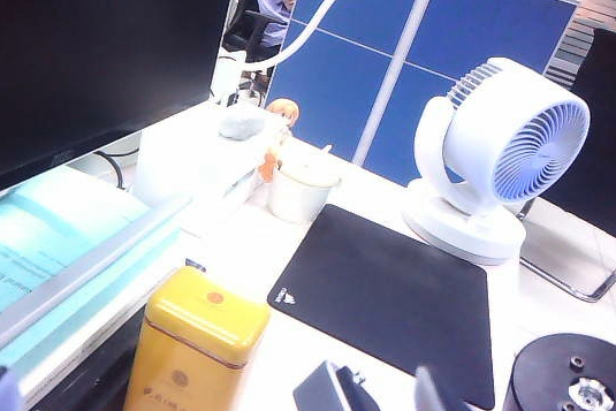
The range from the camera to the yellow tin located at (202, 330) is 36.8 centimeters.
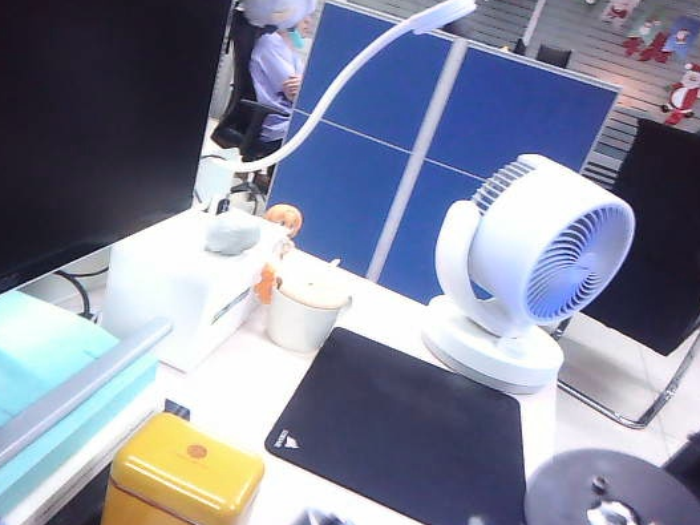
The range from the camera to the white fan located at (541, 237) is 74.3 centimeters.
